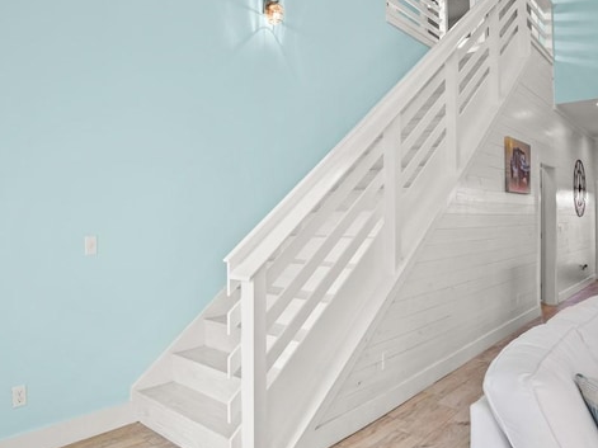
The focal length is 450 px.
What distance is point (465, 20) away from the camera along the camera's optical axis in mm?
3626

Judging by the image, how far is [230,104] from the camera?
336cm

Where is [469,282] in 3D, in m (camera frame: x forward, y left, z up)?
(3.78, -1.38, -0.47)

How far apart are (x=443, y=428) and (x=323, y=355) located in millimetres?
847

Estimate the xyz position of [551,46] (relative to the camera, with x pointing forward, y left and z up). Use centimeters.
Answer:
(612, -332, 235)

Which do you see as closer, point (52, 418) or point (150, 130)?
point (52, 418)

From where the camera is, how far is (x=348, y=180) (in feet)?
8.29

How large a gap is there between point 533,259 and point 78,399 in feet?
15.9

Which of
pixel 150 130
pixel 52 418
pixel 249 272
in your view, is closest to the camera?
pixel 249 272

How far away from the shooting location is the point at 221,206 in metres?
3.30

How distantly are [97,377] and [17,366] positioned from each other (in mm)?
452

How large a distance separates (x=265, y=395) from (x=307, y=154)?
7.96ft

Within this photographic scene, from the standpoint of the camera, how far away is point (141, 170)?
9.26 feet

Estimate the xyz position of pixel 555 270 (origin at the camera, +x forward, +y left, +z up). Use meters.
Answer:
(6.31, -3.44, -0.63)

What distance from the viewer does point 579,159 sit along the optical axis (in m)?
7.60

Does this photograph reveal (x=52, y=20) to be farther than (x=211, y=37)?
No

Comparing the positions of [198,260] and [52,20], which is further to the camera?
[198,260]

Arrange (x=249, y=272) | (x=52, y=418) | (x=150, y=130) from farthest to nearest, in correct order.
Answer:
(x=150, y=130) → (x=52, y=418) → (x=249, y=272)

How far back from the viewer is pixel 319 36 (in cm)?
418

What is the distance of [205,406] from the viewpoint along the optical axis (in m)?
2.57

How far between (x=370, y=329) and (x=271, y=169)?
1.63 m

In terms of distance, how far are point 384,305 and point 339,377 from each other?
0.53 meters

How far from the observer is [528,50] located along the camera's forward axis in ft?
16.3
